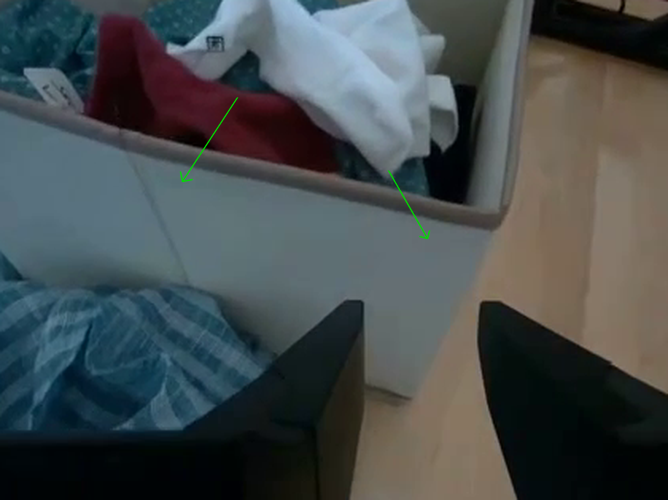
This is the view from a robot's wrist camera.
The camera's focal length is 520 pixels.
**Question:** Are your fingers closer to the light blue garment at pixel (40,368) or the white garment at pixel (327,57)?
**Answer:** white garment

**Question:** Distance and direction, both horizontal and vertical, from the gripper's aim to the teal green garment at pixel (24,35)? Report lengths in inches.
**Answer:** left: 7.8; up: 2.5

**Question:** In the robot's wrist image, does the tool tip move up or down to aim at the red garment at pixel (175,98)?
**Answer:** up

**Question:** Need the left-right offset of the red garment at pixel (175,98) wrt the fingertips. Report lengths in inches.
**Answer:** left: 3.9

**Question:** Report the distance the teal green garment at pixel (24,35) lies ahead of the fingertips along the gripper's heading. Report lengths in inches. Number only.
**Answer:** 7.6

